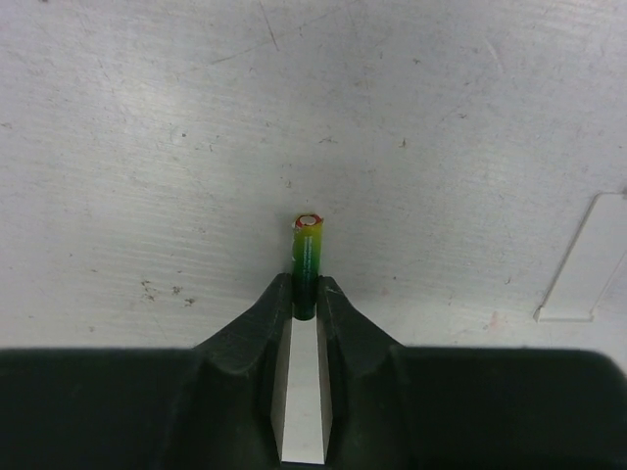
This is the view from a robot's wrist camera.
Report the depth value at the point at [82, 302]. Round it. 16 cm from the camera.
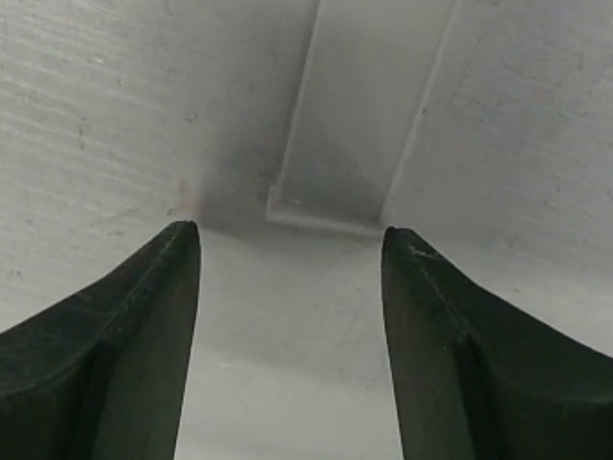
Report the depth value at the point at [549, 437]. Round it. 5 cm from the camera.
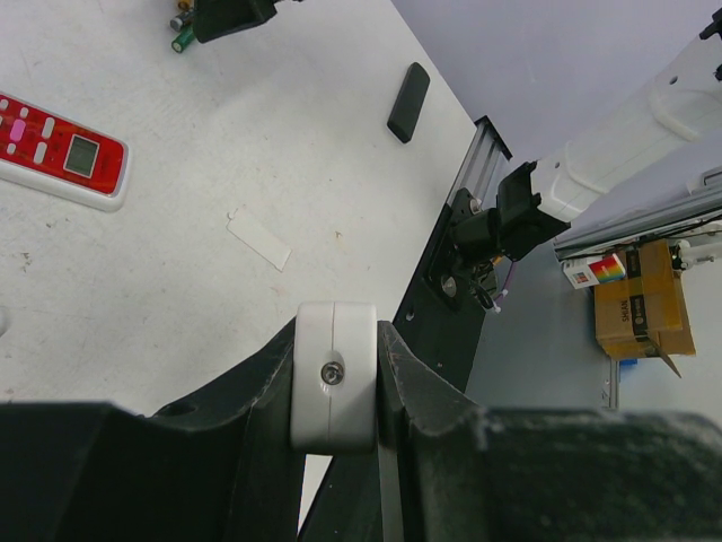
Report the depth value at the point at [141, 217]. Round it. 32 cm from the camera.
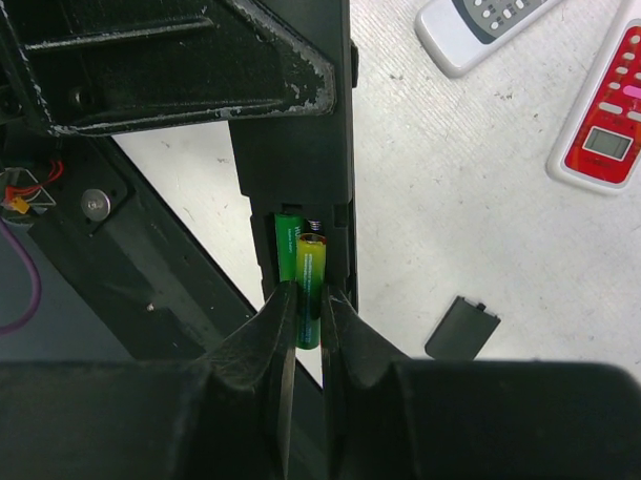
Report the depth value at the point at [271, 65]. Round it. 11 cm from the camera.
